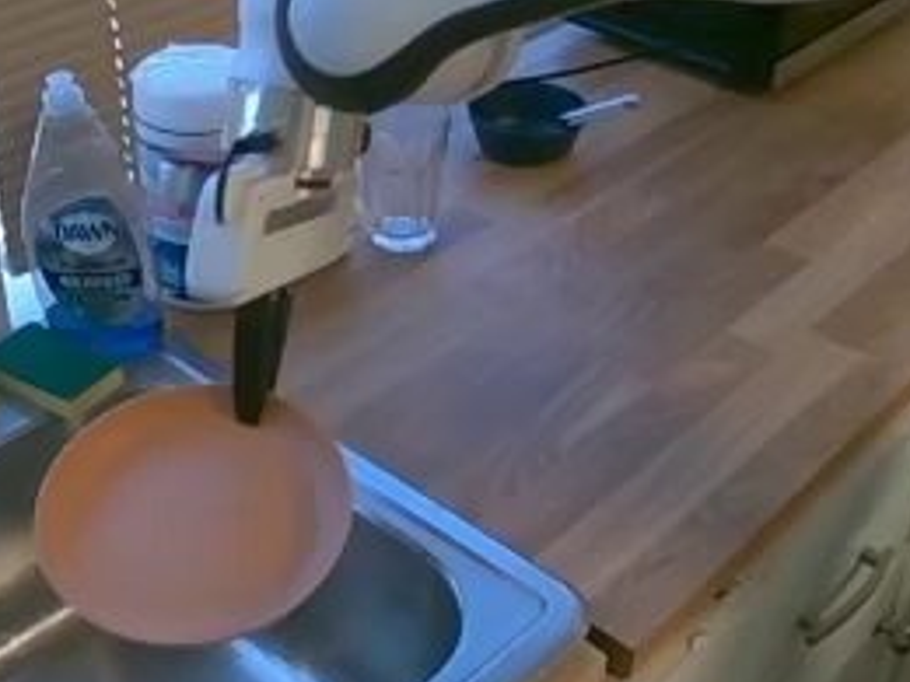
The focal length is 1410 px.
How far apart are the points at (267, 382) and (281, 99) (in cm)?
19.5
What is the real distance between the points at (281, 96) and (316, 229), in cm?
11.5
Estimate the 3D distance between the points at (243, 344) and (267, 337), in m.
0.019
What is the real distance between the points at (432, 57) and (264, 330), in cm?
25.4
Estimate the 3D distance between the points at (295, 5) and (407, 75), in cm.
7.3
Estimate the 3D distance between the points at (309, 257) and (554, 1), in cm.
29.0
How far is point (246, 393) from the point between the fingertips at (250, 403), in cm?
1.3
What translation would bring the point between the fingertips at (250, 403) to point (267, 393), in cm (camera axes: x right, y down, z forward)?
1.2, -0.8, -0.8
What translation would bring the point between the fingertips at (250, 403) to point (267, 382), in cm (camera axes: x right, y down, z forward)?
1.2, -1.5, -1.2
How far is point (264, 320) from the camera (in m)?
0.913
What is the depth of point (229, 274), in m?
0.828
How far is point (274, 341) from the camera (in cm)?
92.9
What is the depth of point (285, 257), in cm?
89.4
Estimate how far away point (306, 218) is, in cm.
91.8
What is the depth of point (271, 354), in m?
0.928
